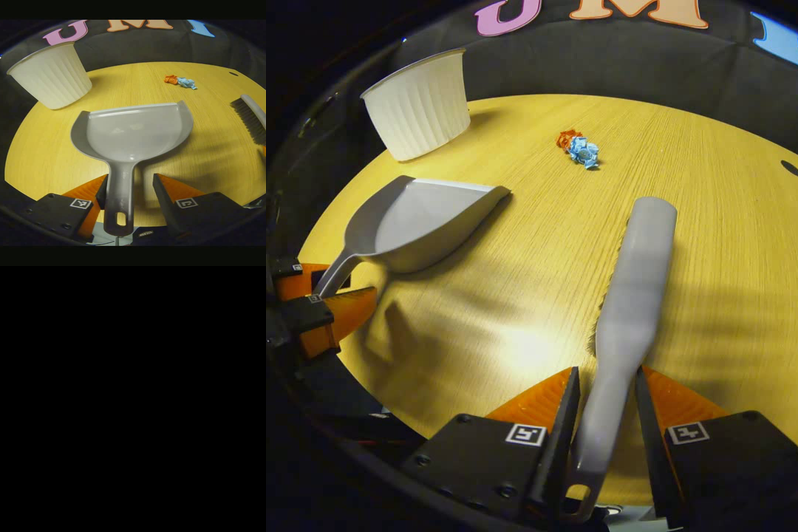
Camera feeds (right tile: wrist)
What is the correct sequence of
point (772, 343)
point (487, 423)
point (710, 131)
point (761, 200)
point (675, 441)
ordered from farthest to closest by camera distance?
point (710, 131) → point (761, 200) → point (772, 343) → point (487, 423) → point (675, 441)

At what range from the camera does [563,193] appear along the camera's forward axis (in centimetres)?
26.4

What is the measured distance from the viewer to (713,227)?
19.8 centimetres

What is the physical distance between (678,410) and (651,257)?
100 millimetres

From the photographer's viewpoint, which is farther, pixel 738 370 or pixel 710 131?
pixel 710 131

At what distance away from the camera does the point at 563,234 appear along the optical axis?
9.15 inches

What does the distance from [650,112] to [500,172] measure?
367 mm

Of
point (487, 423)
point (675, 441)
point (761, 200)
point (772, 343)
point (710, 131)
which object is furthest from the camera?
point (710, 131)

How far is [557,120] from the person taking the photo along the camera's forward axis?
0.379 m

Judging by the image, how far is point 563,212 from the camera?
24.7 centimetres

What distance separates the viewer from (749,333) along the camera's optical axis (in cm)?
13.4

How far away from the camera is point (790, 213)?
179mm

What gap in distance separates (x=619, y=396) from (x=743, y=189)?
33.8 cm

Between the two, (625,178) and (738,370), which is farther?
(625,178)

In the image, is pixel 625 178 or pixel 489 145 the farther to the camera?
pixel 489 145

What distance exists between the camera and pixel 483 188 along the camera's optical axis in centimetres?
29.3

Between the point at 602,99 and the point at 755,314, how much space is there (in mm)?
596

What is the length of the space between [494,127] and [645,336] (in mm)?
500

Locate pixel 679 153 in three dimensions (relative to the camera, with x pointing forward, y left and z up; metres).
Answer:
(0.274, -0.209, 0.204)

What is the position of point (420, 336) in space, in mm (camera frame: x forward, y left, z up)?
(213, 119, -75)

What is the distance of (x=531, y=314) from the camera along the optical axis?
0.197 meters

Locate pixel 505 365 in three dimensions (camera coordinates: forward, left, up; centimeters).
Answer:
(18.0, 2.7, -8.9)

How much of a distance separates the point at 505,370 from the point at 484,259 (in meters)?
0.121
